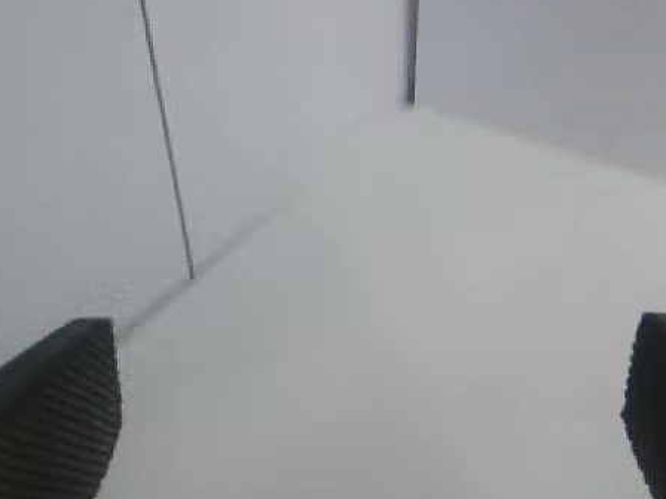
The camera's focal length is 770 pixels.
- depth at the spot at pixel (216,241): 705 millimetres
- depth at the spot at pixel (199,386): 592 millimetres
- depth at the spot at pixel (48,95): 486 millimetres
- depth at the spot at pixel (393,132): 859 millimetres
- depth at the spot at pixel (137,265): 628 millimetres
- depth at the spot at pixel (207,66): 601 millimetres
